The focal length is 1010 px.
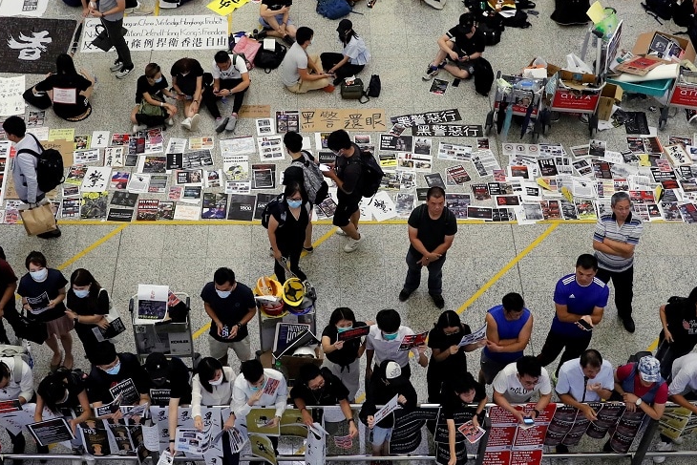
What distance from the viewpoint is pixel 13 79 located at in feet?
47.1

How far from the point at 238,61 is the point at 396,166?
265 cm

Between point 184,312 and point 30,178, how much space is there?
300cm

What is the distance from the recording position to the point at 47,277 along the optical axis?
388 inches

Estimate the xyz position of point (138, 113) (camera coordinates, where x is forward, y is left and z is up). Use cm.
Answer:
(1357, 286, 163)

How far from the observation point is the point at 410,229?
1116 cm

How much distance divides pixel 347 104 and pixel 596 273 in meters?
5.01

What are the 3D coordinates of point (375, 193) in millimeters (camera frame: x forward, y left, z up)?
(12733, -337, 501)

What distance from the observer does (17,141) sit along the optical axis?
11414mm

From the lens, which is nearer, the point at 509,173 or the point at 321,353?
the point at 321,353

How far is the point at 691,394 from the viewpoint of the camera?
951 centimetres

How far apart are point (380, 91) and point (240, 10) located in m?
2.95

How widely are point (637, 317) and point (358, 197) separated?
344 cm

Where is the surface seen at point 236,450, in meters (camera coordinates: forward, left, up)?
(9.60, 1.07, -2.05)

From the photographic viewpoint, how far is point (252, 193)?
42.6 feet

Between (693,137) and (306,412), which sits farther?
(693,137)

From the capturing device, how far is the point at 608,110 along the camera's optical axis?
44.9 feet

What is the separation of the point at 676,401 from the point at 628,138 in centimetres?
520

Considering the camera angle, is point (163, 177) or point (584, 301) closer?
point (584, 301)

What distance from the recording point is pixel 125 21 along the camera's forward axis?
1541 centimetres

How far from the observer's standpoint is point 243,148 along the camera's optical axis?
13556mm

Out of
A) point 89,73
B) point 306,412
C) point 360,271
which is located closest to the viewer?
point 306,412

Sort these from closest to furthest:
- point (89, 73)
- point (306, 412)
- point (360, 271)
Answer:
point (306, 412)
point (360, 271)
point (89, 73)
